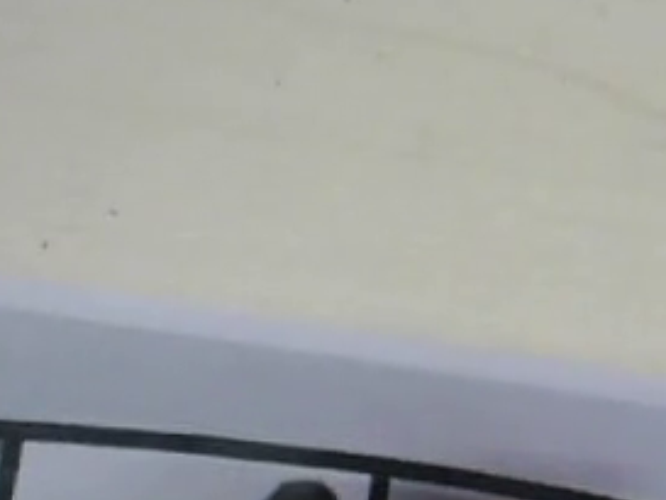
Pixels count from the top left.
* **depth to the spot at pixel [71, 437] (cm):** 15.4
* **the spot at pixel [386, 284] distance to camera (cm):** 15.5
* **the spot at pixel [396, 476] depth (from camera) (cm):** 15.0
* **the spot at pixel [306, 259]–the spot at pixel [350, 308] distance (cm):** 0.9
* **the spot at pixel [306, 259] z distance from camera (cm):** 15.6
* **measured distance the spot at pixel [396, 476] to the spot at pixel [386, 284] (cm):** 2.5
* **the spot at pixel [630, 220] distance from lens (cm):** 15.4
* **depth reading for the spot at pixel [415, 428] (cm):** 15.1
